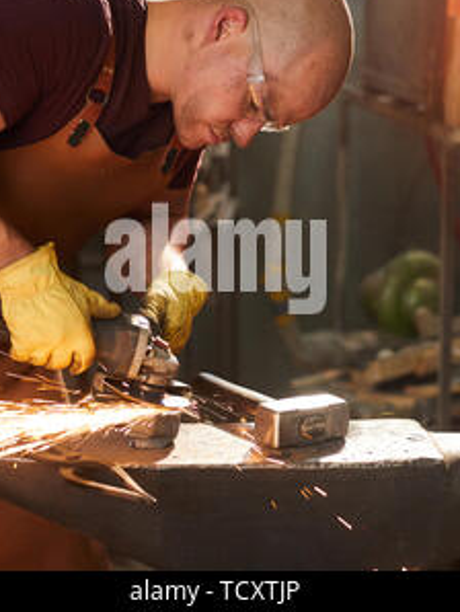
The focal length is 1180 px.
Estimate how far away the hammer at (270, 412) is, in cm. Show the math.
Edge pixels: (194, 392), (349, 419)
Real size across the line of sight ≈ 27.7 cm
Size in the image = √((349 - 194)² + (419 - 392)²) = 157 px
Depth = focal length · real size / size in the image = 1180 · 27.7 / 157 = 208.2 cm
